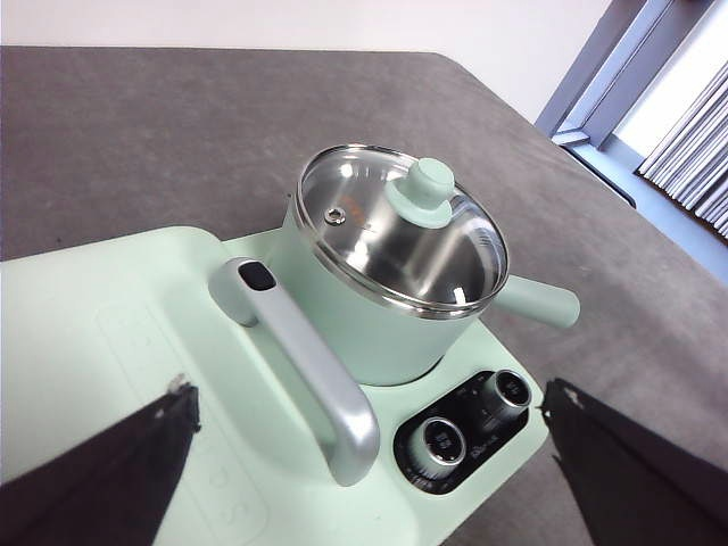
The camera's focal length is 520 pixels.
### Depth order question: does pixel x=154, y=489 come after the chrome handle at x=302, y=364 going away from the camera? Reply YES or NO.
NO

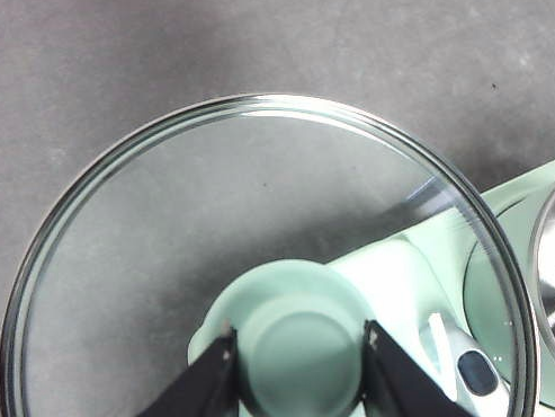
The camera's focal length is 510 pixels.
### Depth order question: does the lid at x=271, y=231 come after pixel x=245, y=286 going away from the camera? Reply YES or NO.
YES

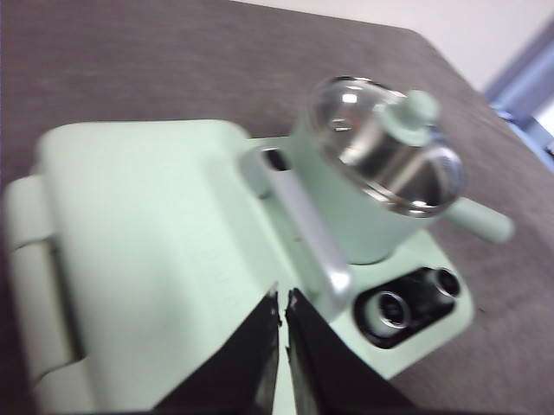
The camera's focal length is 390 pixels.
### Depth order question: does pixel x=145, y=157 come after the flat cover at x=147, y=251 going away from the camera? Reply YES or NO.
YES

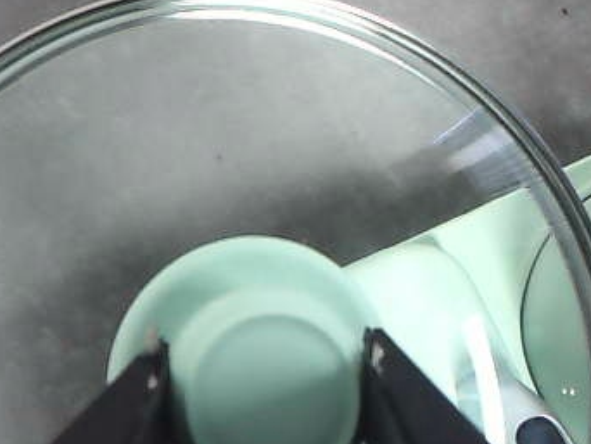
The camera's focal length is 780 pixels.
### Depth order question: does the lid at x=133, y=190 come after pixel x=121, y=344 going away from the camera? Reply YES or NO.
YES

